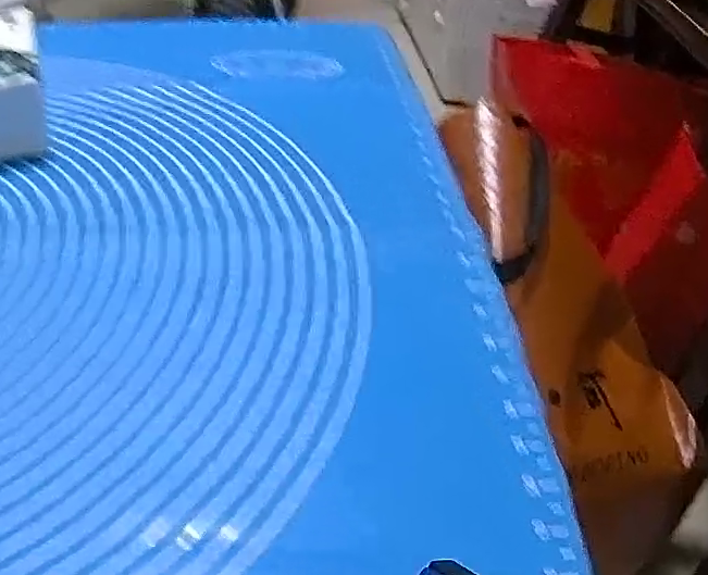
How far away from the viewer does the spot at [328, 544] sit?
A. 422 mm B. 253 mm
B. 253 mm

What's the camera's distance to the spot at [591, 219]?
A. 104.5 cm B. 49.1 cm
A. 104.5 cm

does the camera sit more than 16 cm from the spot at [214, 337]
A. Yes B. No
A. Yes

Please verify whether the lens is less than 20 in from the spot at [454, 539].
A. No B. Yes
B. Yes

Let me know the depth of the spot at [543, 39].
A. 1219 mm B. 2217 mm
A. 1219 mm

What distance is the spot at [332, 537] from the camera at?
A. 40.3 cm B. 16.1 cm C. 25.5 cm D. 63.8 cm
C. 25.5 cm

